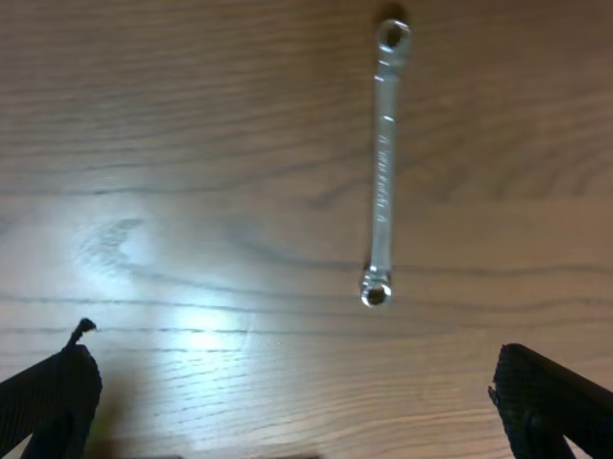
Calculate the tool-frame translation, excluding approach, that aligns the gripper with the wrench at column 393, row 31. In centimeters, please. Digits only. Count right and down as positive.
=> +5.1, -7.5
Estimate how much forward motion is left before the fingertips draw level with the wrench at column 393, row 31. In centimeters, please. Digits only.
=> 16.2
